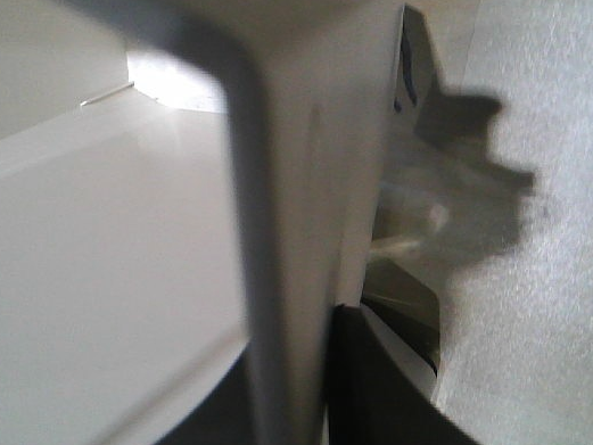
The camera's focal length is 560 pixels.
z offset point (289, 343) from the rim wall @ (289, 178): 0.03m
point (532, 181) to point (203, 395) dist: 0.63m
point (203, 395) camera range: 0.19m
